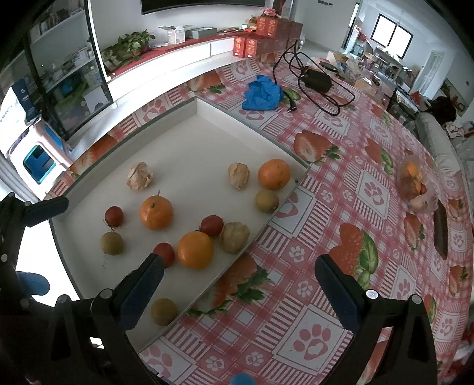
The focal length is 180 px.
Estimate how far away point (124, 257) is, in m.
0.17
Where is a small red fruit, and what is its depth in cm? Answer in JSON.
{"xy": [163, 249], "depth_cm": 16.1}
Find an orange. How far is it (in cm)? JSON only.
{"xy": [195, 254], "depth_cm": 15.2}
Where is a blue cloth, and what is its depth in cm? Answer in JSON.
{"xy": [264, 95], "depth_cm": 31.3}
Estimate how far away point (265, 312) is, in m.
0.16
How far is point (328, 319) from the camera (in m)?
0.16
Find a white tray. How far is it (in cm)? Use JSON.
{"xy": [188, 149], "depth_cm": 24.1}
